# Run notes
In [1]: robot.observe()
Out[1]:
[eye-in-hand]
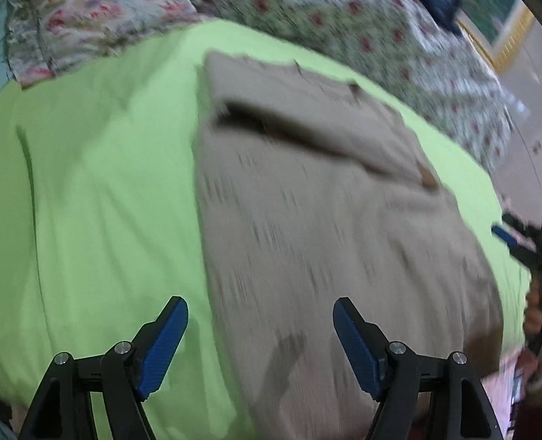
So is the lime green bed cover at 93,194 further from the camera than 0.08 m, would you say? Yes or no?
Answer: Yes
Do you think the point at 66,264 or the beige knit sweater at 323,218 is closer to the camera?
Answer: The point at 66,264
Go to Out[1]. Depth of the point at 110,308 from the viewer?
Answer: Around 0.128 m
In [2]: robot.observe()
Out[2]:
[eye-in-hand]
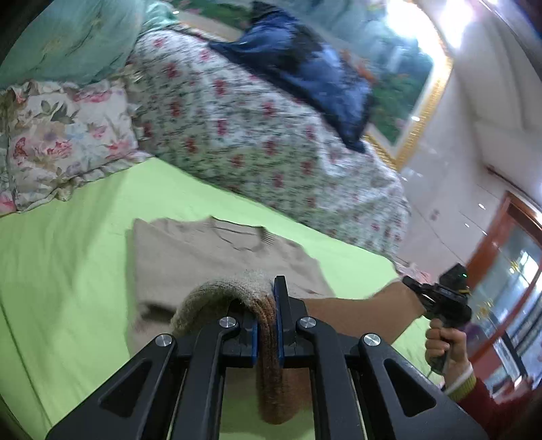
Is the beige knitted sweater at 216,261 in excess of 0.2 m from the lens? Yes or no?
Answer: Yes
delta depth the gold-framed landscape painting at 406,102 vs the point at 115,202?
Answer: Around 0.490 m
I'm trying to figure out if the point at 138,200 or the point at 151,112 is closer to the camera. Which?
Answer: The point at 138,200
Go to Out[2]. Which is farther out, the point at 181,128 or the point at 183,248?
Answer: The point at 181,128
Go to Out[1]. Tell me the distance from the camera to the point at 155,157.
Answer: Around 0.204 m
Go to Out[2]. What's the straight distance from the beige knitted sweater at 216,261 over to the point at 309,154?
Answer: Around 0.442 m
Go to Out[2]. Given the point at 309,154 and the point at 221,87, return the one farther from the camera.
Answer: The point at 309,154
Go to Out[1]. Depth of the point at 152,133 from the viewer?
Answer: Around 0.218 m
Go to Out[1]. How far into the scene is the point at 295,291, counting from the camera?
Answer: Around 0.170 m
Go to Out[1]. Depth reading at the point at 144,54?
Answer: Around 0.296 m
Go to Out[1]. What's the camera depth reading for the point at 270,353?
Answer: Around 0.143 m
